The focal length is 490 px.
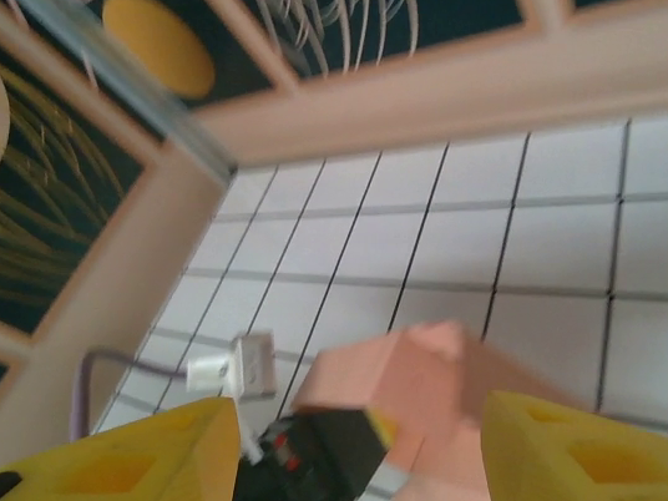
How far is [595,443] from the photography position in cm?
7.0

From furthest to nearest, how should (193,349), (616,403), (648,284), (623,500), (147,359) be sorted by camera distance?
(147,359)
(193,349)
(648,284)
(616,403)
(623,500)

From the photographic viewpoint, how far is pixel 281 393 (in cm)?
53.9

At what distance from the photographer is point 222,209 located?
819 millimetres

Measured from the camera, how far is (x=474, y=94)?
570 mm

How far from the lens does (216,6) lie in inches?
23.88

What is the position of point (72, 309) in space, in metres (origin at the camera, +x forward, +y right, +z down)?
(0.724, -0.379, 0.086)

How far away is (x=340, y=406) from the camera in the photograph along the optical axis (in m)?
0.252

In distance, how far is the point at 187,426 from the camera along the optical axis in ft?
0.259

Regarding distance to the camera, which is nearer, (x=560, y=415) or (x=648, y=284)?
(x=560, y=415)

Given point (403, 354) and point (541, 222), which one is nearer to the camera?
point (403, 354)

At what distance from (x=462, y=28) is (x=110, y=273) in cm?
60.9

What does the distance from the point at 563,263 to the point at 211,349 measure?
0.434 meters

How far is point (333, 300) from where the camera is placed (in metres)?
0.571

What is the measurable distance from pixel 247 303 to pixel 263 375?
0.344 metres

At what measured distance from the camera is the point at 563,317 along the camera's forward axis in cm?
41.4

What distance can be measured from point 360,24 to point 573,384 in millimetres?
428

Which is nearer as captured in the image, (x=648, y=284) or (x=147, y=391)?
(x=648, y=284)

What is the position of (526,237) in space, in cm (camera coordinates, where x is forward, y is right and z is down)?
(47.6, 18.9, -1.3)

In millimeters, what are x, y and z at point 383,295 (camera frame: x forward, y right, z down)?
(535, 54, 49)

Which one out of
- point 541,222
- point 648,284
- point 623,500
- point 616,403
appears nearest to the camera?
point 623,500

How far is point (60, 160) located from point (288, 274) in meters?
0.382

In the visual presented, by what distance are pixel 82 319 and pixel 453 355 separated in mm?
669
